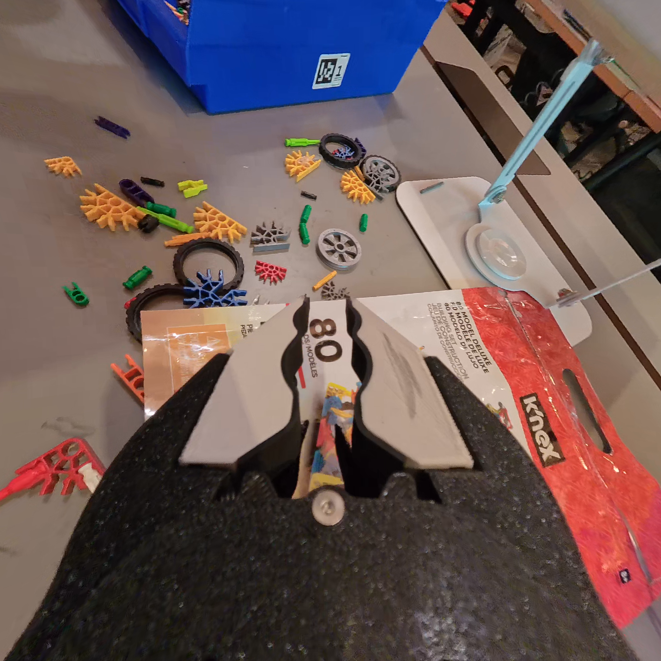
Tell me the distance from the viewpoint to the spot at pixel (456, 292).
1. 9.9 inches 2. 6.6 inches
1
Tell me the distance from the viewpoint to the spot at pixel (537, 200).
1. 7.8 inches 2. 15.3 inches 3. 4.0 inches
2
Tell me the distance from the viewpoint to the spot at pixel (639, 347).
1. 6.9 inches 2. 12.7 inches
2
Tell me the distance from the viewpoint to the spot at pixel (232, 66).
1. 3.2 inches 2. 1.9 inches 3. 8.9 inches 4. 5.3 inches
3
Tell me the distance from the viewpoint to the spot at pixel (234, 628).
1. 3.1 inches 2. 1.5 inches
2
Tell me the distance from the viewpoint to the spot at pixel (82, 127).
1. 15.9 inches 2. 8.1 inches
2
